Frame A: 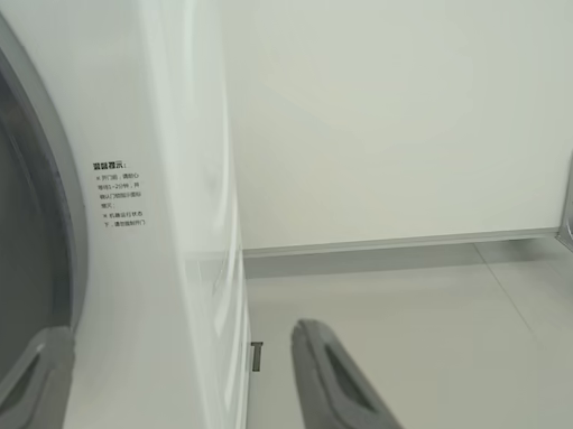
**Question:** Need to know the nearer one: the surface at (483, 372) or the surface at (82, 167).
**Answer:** The surface at (82, 167)

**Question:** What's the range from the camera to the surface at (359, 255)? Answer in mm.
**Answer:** 1184 mm

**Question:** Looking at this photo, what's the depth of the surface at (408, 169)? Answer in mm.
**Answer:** 1031 mm

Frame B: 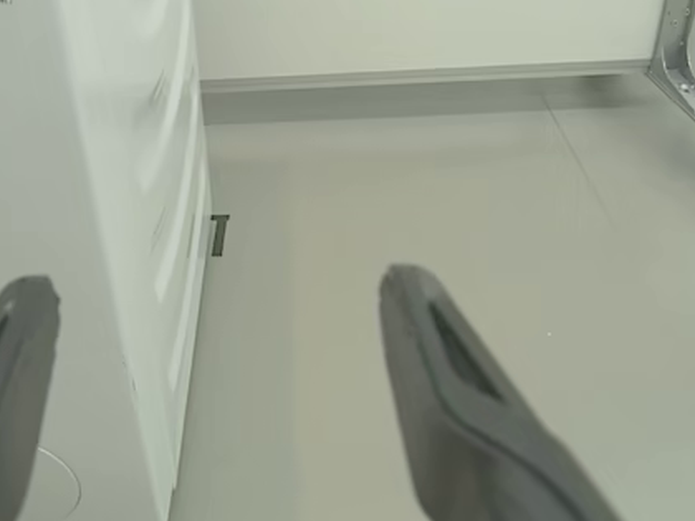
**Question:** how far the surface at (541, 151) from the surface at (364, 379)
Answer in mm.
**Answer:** 453 mm

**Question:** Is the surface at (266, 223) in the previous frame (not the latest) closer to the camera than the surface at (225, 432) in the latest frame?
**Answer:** No

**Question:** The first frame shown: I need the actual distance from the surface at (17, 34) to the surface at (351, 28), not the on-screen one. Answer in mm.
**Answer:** 694 mm

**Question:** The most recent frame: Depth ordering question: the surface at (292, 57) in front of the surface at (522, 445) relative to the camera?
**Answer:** No

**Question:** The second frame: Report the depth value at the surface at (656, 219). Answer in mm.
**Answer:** 929 mm

